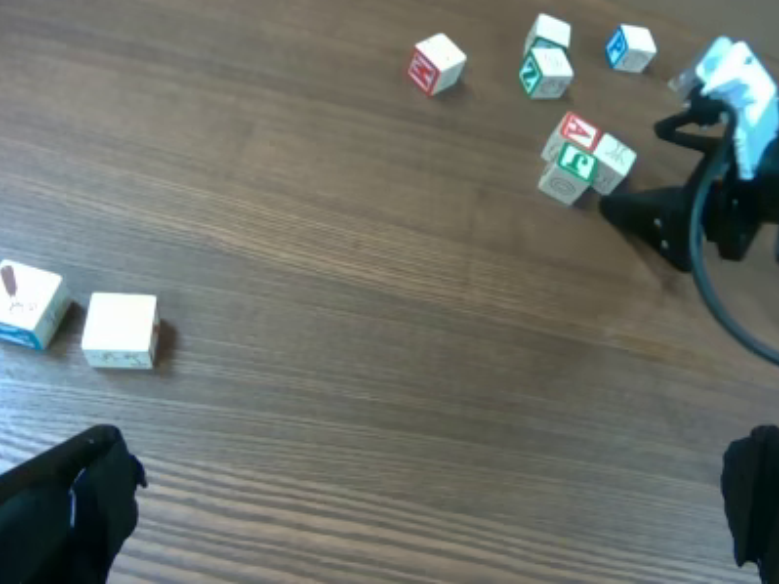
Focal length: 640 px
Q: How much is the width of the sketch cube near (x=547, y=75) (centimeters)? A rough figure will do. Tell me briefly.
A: Somewhere near 4 cm.
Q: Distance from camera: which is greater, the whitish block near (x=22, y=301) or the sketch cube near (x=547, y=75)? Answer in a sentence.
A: The more distant is the sketch cube.
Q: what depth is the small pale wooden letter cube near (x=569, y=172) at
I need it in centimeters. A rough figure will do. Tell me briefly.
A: Roughly 46 cm from the viewpoint.
